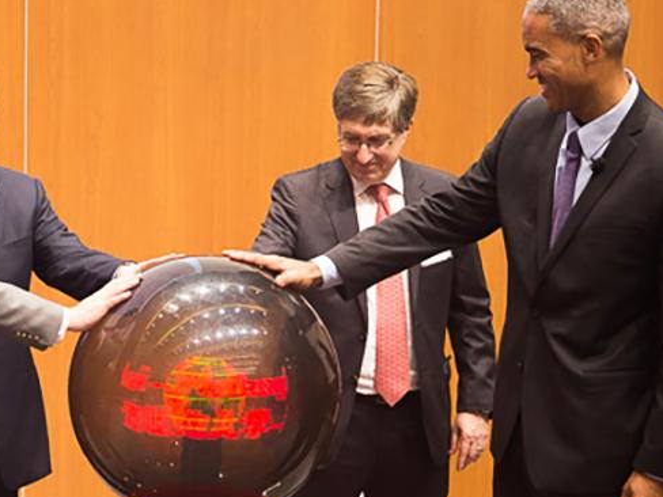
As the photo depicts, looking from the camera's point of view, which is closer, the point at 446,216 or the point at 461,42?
the point at 446,216

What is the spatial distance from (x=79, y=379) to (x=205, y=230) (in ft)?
9.42

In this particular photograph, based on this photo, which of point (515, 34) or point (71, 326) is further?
point (515, 34)

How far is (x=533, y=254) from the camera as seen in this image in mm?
3171

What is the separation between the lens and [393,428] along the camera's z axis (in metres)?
3.91

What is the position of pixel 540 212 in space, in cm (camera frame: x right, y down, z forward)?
(41, -7, 317)

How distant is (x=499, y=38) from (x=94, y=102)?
5.17 ft

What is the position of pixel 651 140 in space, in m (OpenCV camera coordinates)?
(0.60, -0.20, 3.03)

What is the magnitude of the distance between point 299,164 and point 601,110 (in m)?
2.65

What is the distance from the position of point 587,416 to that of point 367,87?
1198 millimetres

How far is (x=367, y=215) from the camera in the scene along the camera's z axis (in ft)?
13.2

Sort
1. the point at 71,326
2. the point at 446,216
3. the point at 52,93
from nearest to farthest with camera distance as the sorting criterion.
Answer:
the point at 71,326, the point at 446,216, the point at 52,93

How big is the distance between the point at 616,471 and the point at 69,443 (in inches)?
106

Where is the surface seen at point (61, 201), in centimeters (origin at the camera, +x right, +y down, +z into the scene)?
(-91, -16, 533)

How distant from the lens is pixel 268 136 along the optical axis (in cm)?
563

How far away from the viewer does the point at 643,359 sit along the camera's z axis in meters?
3.06

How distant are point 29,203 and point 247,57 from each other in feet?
6.78

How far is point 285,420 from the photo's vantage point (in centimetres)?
264

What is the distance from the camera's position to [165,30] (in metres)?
5.45

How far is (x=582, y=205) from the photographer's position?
307 cm

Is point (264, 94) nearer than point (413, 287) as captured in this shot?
No

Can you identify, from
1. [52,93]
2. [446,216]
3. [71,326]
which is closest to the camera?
[71,326]

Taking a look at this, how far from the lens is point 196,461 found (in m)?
2.60
